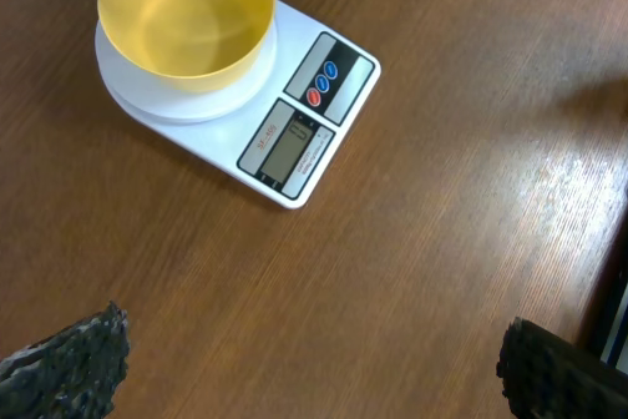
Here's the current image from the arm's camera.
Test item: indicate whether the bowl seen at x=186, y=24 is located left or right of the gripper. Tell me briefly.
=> Left, judging by the image.
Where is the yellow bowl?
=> On the white scale
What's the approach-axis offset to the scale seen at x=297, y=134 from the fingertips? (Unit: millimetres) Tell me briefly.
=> Approx. 248 millimeters.
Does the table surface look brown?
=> Yes, the table surface looks brown.
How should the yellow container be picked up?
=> Grip it gently by the rim and lift it straight up.
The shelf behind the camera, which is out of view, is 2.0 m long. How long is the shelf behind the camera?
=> The shelf behind the camera is 2.0 m long.
